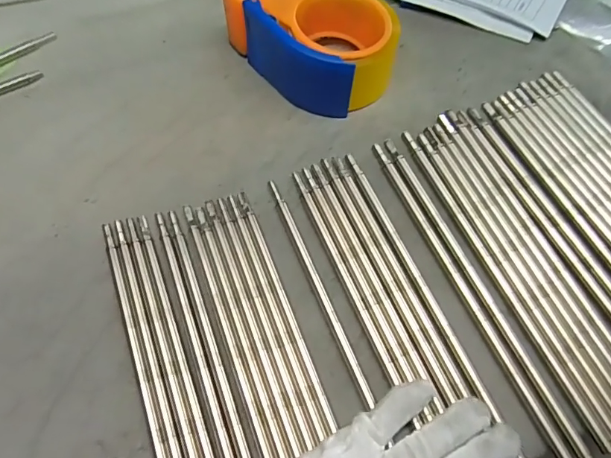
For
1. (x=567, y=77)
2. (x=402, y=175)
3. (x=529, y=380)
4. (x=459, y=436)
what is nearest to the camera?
(x=459, y=436)

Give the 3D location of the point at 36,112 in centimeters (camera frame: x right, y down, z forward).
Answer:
(-22.4, -9.7, 37.7)

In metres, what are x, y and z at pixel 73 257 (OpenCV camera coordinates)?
(-0.159, 0.019, 0.314)

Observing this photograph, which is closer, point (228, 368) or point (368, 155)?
point (228, 368)

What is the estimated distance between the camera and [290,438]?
259mm

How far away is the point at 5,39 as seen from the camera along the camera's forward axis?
1.364 ft

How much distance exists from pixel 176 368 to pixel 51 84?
0.907ft

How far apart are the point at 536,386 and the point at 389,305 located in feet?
0.32

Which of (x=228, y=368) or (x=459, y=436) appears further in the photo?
(x=228, y=368)

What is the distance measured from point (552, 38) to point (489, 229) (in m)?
0.22

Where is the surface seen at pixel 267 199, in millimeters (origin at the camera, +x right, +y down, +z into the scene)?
(-28, -21, 331)

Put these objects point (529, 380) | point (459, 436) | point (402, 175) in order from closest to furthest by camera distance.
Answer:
point (459, 436), point (529, 380), point (402, 175)

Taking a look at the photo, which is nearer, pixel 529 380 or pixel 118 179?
pixel 529 380

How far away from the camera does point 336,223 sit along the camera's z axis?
0.32 m

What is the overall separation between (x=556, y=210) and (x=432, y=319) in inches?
4.96

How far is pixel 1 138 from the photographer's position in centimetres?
36.1

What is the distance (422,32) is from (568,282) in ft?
0.82

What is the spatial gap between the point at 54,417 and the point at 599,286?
0.35 m

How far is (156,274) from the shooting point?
30.4 centimetres

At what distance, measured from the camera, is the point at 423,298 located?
292 millimetres

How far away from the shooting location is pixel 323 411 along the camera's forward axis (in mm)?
265

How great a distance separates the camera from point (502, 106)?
0.36 meters

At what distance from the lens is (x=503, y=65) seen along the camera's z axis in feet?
1.27
